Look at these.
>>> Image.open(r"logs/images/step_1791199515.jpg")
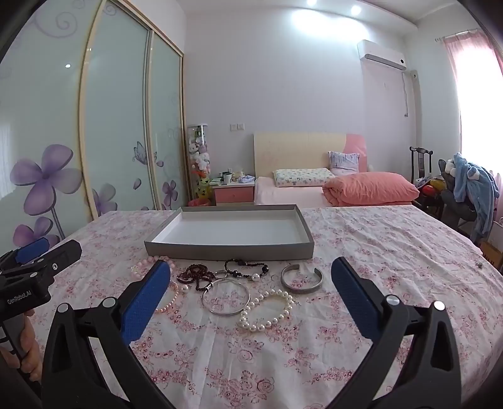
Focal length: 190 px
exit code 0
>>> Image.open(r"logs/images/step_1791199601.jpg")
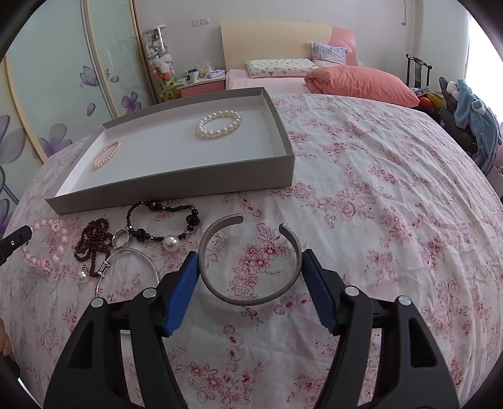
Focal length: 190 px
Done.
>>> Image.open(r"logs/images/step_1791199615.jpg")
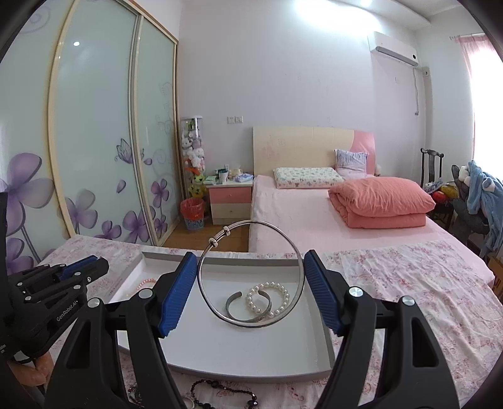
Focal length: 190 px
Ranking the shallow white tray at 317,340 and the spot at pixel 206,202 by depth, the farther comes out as the spot at pixel 206,202.
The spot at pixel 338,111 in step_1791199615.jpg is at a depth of 191 centimeters.
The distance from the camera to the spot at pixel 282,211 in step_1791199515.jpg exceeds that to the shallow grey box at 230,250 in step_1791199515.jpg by 18 centimeters.
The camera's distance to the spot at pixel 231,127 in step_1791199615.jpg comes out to 205 centimeters.
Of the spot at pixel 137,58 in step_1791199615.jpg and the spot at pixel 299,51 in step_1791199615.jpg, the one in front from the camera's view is the spot at pixel 137,58 in step_1791199615.jpg.
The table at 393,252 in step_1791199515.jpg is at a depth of 30 centimeters.
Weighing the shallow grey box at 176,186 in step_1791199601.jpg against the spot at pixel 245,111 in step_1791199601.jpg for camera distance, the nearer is the shallow grey box at 176,186 in step_1791199601.jpg.
